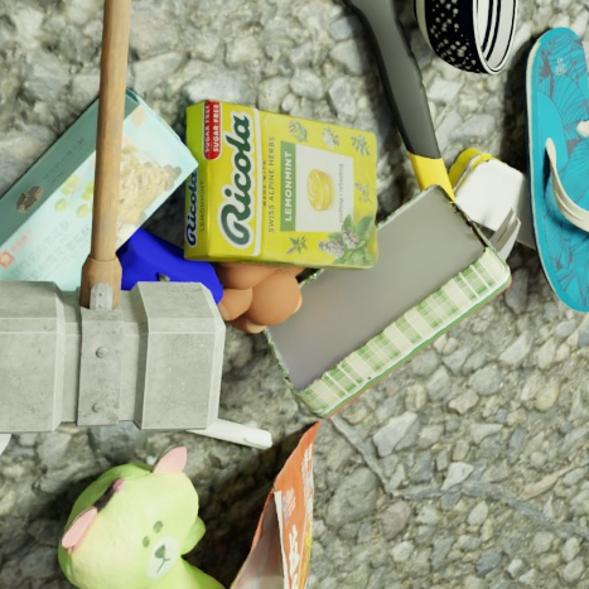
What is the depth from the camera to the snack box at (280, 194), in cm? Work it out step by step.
Edges: (187, 184), (376, 183)
Real size across the view ≈ 15.1 cm
Size in pixels = sqrt((376 - 187)^2 + (184 - 183)^2) = 189 px
Focal length ≈ 1160 px
Distance from the camera = focal length * real size / size in pixels = 1160 * 15.1 / 189 = 92.7 cm
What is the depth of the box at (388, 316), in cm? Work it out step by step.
Edges: (283, 371), (479, 229)
Real size across the view ≈ 20.5 cm
Size in pixels = sqrt((479 - 283)^2 + (371 - 229)^2) = 242 px
Distance from the camera = focal length * real size / size in pixels = 1160 * 20.5 / 242 = 98.3 cm
